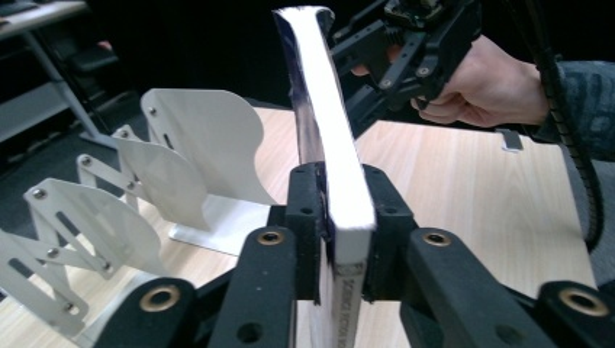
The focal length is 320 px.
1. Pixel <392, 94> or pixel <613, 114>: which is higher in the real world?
pixel <392, 94>
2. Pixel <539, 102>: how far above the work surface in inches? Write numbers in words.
seven inches
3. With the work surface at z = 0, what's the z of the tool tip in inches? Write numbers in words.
nine inches
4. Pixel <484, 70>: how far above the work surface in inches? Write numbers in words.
eight inches
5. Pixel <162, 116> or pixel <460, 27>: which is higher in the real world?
pixel <460, 27>
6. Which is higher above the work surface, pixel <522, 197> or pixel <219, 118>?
pixel <219, 118>
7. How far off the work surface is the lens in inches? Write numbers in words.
twelve inches
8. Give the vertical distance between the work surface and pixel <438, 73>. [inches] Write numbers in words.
nine inches
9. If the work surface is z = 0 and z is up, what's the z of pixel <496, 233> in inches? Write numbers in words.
zero inches
